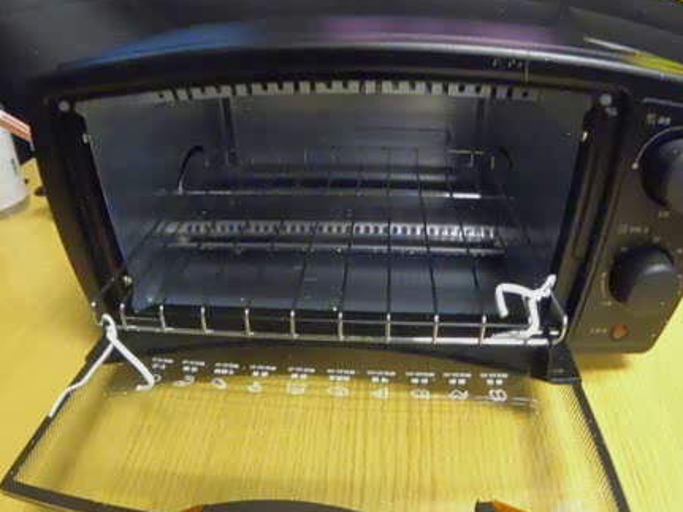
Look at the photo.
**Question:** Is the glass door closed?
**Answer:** No, the glass door is folded down open.

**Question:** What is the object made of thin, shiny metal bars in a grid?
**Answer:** It is a wire rack.

**Question:** Estimate the real-world distance between the black toaster oven located at <663, 238> and the spot at <320, 54>.
**Answer:** approx. 7.3 in

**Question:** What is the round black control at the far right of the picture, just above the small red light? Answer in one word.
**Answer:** Knob

**Question:** Say the depth of the black toaster oven located at <663, 238>.
**Answer:** approx. 8.7 in

